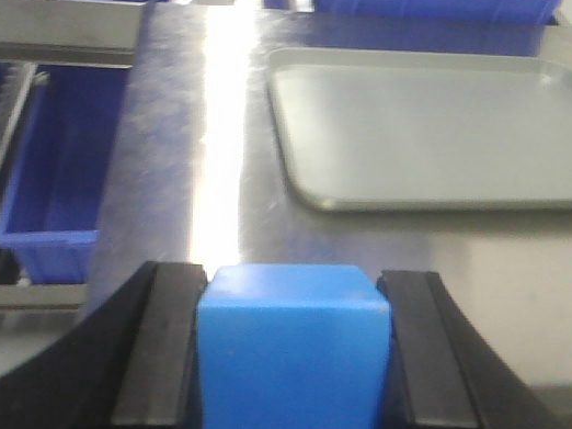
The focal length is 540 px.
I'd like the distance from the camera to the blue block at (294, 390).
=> It's about 0.098 m away.
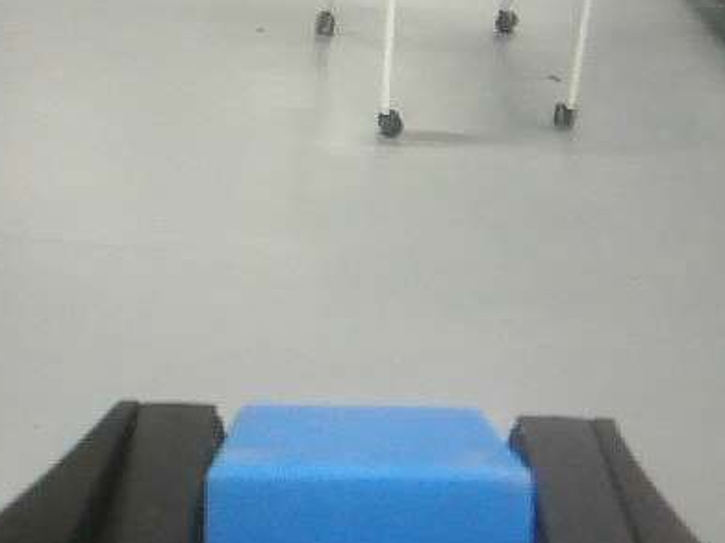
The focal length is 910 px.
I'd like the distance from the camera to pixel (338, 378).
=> It's about 1.451 m away.
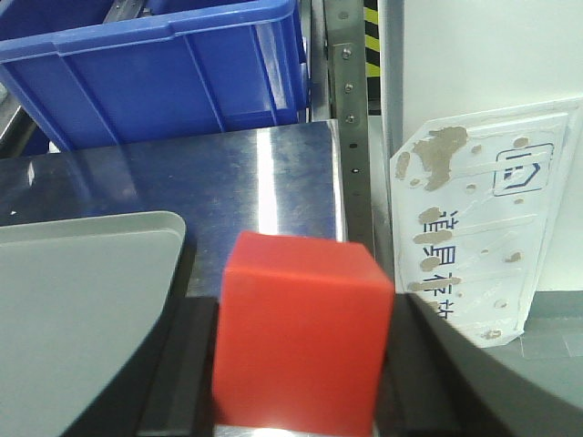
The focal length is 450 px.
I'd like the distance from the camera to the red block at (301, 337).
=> It's about 0.096 m away.
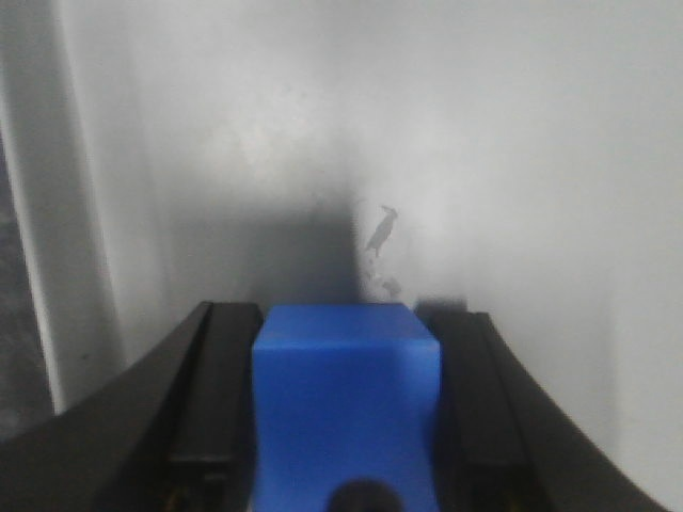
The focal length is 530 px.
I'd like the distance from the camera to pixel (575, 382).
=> It's about 0.144 m away.
